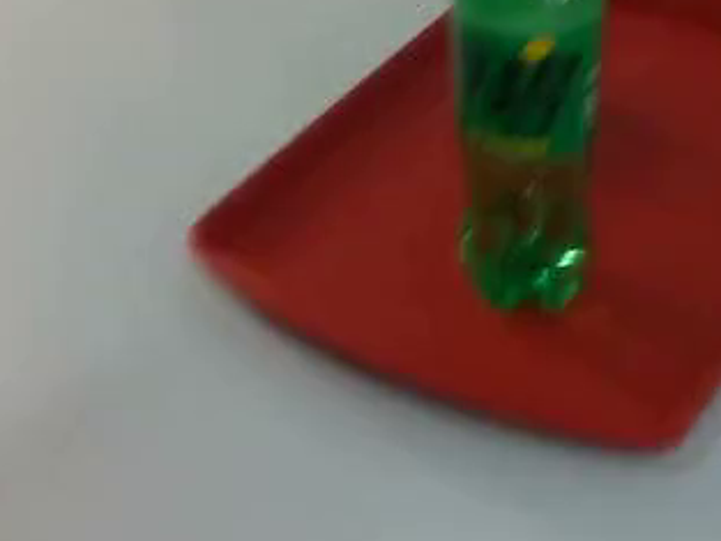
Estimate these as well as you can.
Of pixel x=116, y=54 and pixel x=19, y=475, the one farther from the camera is pixel x=116, y=54.
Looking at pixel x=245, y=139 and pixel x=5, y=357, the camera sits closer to pixel x=5, y=357.
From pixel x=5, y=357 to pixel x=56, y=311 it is 34 mm.
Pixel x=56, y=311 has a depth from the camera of 664 mm.
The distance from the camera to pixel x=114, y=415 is 612 mm.
